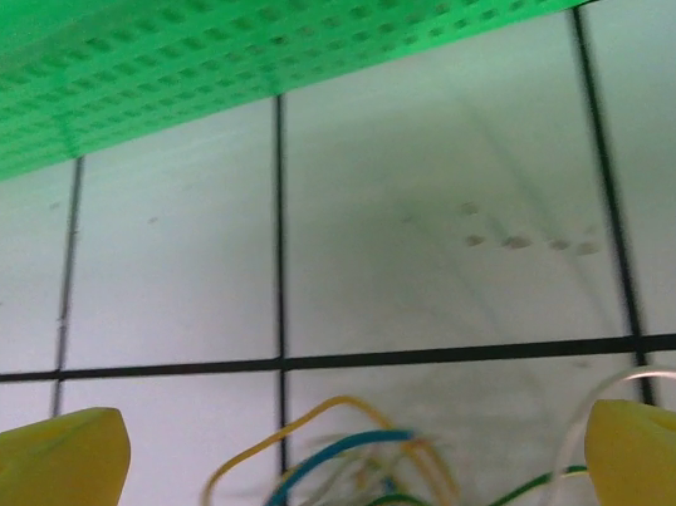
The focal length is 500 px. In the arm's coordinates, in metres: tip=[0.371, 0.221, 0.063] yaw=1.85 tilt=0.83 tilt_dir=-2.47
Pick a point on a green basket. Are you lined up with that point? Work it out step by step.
Green basket: at (255, 30)
Going straight down, the gripper lands at: (423, 419)
Offset right in the image ~ -0.023 m
Offset up in the image ~ 0.096 m
Image right, in the arm's axes = (cos(yaw), sin(yaw)) = (cos(1.85), sin(1.85)) = (-0.276, 0.961)
Image up, in the arm's axes = (-sin(yaw), cos(yaw)) = (-0.961, -0.276)
Move = offset right * image right + offset up * image up = -0.023 * (-0.276, 0.961) + 0.096 * (-0.961, -0.276) = (-0.086, -0.049) m
Target = tip + move = (0.371, 0.221) + (-0.086, -0.049) = (0.285, 0.172) m
Distance to move = sqrt((-0.086)**2 + (-0.049)**2) = 0.099 m
Lined up (within 0.02 m)? 0.099 >= 0.02, so no
